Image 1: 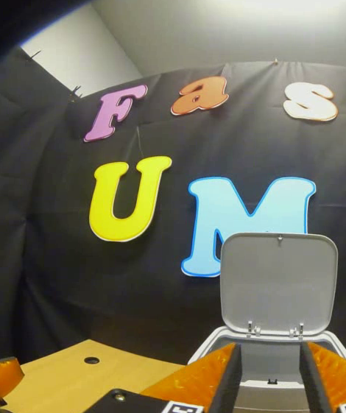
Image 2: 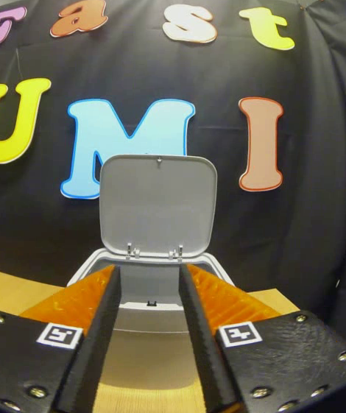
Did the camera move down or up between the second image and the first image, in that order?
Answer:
up
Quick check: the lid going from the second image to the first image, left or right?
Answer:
right
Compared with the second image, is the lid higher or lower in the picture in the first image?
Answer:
lower
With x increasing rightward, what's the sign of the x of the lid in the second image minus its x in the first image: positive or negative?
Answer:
negative
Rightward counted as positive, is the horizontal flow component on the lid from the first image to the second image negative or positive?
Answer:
negative
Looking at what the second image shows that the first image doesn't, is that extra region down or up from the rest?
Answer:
down
